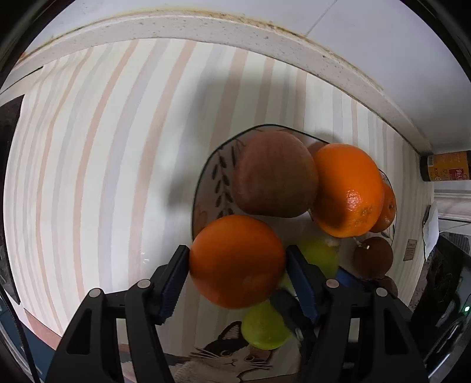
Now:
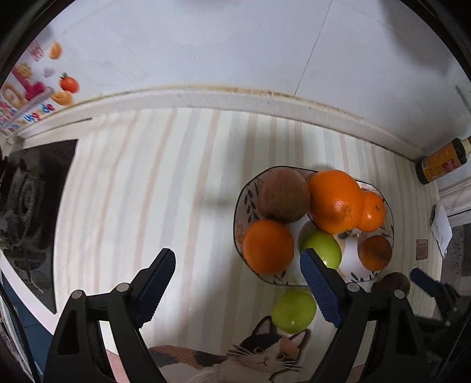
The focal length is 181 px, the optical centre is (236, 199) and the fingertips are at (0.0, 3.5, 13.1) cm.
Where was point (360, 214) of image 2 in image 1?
[377, 218]
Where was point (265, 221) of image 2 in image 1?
[241, 218]
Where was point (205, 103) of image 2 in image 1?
[176, 32]
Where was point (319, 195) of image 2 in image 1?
[329, 182]
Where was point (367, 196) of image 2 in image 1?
[386, 194]
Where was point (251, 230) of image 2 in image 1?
[219, 227]
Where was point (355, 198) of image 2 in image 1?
[376, 196]
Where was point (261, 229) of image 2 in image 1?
[234, 229]
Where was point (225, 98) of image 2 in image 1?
[205, 24]
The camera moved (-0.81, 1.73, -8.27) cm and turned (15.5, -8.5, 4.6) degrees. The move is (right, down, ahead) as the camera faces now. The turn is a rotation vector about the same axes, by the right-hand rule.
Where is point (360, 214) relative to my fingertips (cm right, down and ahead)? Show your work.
In image 1: (377, 218)
Lens distortion: too large to triangulate
Estimated depth ≈ 18.0 cm
Right of the camera ≈ 15.0 cm
Down from the camera ≈ 1.8 cm
Offset = (right, down, depth) - fingertips = (15.0, 1.8, 18.0) - (0.0, 3.5, 13.1) = (15.0, -1.7, 4.9) cm
Between the fingers? no
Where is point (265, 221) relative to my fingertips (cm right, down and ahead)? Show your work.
In image 1: (241, 218)
Lens distortion: small
Corrected for the turn = (241, 218) rotated by (-15.5, 8.5, -4.6) degrees = (273, 269)
Parallax in y = 269 - 221 = 48 px
Pixels from centre = 269 - 199 = 70 px
Depth = (focal length · move down - pixels from centre · move ahead) / parallax = (181 · 1.73 - 70 · (-8.27)) / 48 = (313.13 - (-578.9)) / 48 = 892.03 / 48 = 18.6 cm
Right of the camera = (x - centre x) · depth / focal length = (265 - 236) · 18.6 / 181 = 3.0 cm
Down from the camera = (y - centre y) · depth / focal length = (221 - 199) · 18.6 / 181 = 2.3 cm
Offset = (right, down, depth) - fingertips = (3.0, 2.3, 18.6) - (0.0, 3.5, 13.1) = (3.0, -1.2, 5.5) cm
Between the fingers? no
